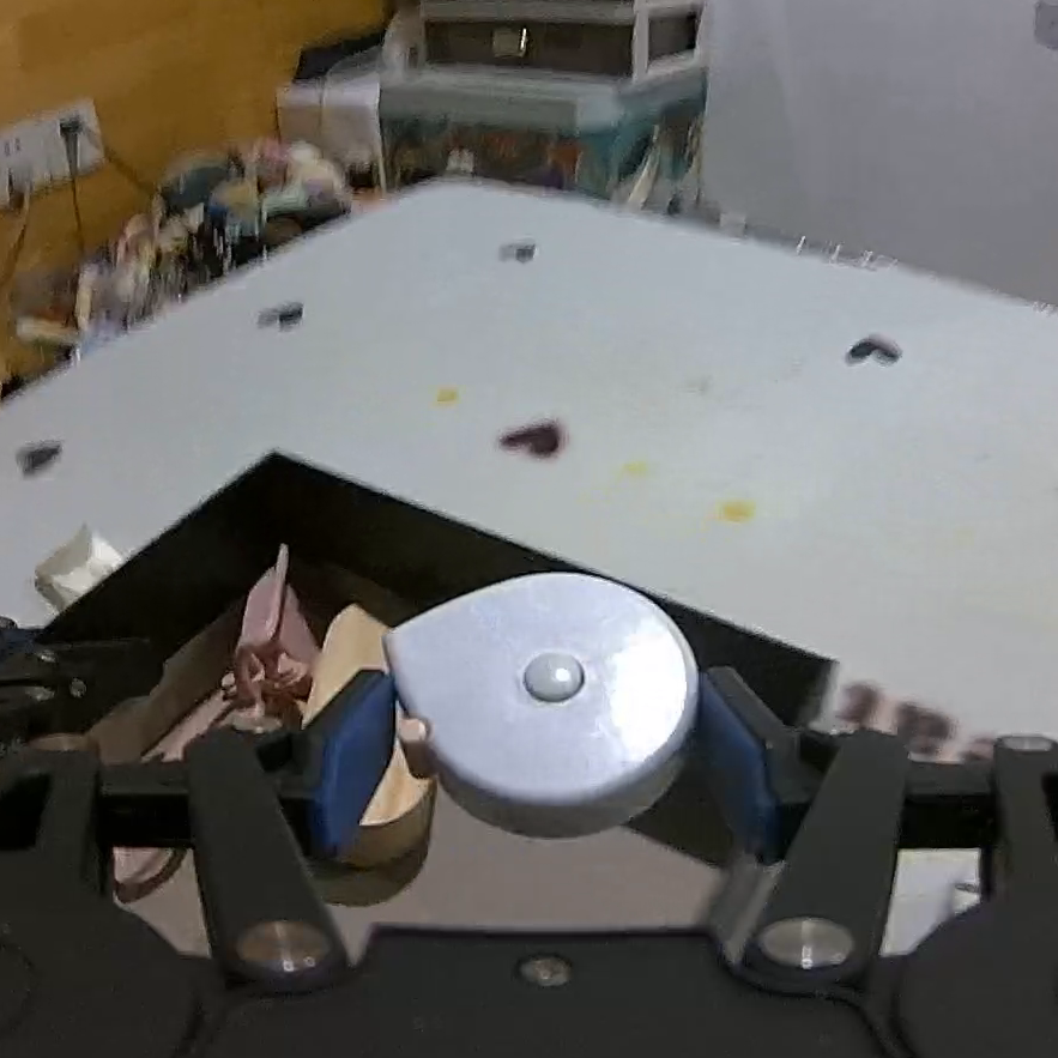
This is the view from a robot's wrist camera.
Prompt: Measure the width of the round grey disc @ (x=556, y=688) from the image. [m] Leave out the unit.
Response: 0.039

